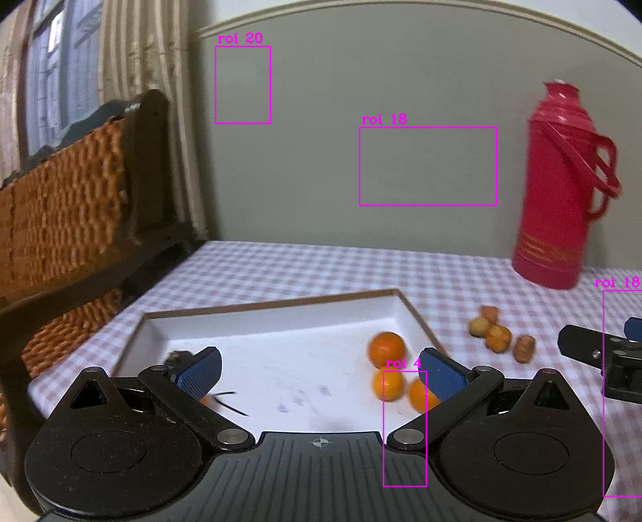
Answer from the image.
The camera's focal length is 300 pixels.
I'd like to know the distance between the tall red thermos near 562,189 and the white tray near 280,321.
Between the tall red thermos near 562,189 and the white tray near 280,321, the distance is 48.7cm.

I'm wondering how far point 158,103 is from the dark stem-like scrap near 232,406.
distance from the dark stem-like scrap near 232,406 to point 158,103 is roughly 65.8cm

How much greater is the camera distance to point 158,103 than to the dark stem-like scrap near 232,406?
Relative to the dark stem-like scrap near 232,406, point 158,103 is further back by 27.1cm.

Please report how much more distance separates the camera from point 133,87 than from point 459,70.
The difference in camera distance, point 133,87 minus point 459,70, is 10.6cm.

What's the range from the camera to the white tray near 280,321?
Relative to the camera, the white tray near 280,321 sits at a depth of 36.4cm.

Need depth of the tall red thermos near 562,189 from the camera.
Seen from the camera, the tall red thermos near 562,189 lies at a depth of 35.4cm.

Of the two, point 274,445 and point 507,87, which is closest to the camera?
Checking point 274,445 against point 507,87, the one with less depth is point 274,445.

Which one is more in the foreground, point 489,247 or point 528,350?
Between point 489,247 and point 528,350, the one closer to the camera is point 528,350.

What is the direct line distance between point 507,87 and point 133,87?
From point 507,87 to point 133,87 it is 86.2cm.

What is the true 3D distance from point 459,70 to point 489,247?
As the crow flies, point 459,70 to point 489,247 is 37.6cm.

